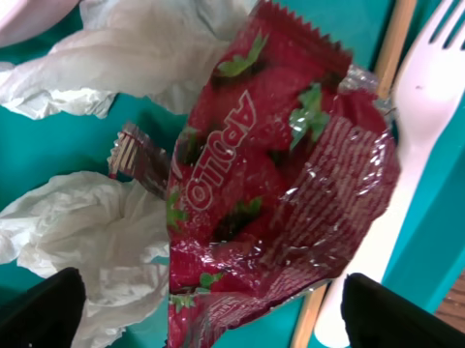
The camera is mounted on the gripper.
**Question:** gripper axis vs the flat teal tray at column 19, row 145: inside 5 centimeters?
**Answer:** no

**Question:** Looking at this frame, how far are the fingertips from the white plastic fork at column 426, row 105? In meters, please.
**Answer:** 0.10 meters

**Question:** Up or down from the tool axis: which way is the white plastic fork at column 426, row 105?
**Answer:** up

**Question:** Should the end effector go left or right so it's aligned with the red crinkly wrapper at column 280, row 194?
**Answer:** right

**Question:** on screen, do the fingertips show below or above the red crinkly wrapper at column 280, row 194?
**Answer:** below

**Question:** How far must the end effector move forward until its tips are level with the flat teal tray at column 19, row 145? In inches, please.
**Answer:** 2 inches

